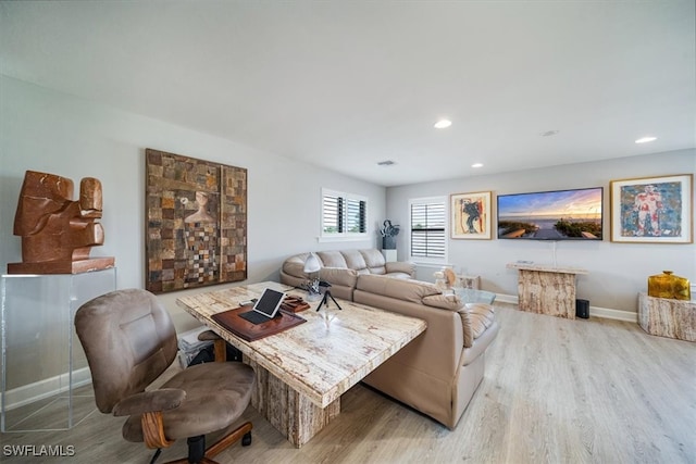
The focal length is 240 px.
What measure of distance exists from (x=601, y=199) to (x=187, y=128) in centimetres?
592

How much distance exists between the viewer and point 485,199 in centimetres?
477

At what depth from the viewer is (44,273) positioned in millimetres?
1722

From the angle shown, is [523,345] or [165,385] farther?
[523,345]

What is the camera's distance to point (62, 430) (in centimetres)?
164

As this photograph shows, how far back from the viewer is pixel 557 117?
7.80 ft

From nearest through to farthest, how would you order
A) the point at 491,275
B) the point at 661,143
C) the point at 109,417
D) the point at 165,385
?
the point at 165,385 < the point at 109,417 < the point at 661,143 < the point at 491,275

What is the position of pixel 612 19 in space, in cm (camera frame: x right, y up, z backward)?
(141, 114, -129)

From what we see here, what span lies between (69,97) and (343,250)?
150 inches

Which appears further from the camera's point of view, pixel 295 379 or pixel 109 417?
pixel 109 417

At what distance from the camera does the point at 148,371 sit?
4.33 feet

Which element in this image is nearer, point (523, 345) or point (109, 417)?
point (109, 417)

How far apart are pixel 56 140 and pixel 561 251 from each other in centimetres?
654

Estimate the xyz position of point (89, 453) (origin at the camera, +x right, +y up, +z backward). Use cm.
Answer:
(-157, -135, -147)

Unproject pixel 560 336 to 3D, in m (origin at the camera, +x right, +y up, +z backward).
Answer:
(2.74, -1.34, -3.10)

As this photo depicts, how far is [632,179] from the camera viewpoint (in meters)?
3.57

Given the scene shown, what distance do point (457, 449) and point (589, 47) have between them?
261 cm

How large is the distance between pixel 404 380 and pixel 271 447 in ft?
3.20

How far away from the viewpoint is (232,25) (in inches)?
53.0

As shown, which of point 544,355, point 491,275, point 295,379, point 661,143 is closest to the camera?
point 295,379

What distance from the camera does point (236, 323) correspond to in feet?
5.07

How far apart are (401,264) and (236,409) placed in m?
4.27

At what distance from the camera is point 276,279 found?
3.64 m
